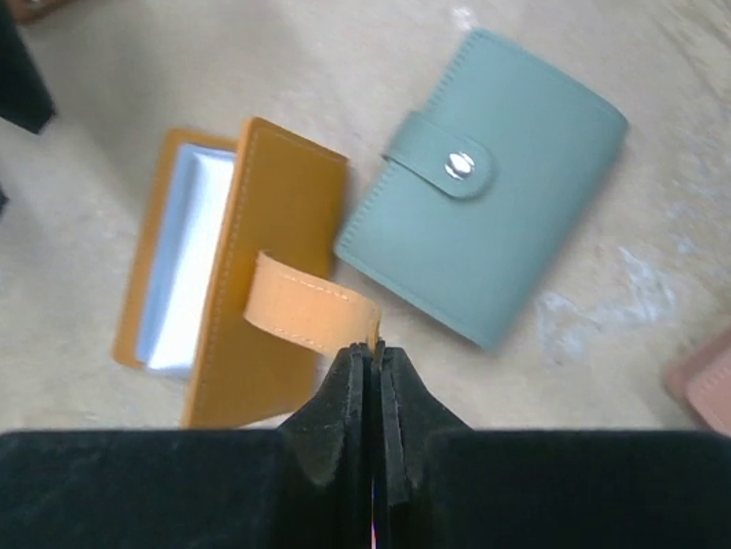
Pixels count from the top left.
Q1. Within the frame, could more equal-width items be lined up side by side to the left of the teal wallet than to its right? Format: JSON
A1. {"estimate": "yes"}

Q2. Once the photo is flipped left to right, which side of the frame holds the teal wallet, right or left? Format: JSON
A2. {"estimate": "left"}

